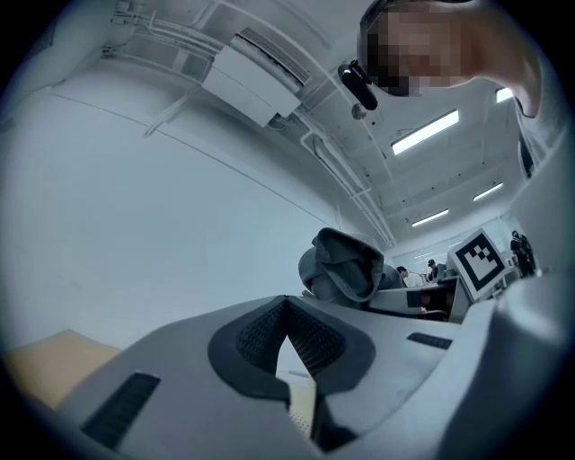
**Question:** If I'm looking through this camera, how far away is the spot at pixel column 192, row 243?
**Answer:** 726 millimeters

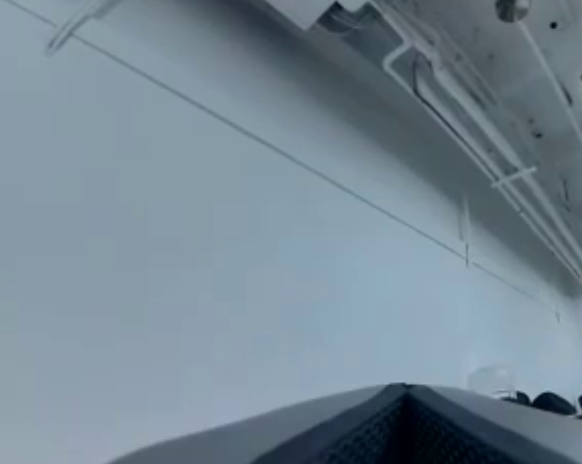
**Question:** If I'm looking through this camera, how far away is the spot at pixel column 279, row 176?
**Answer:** 1427 millimeters

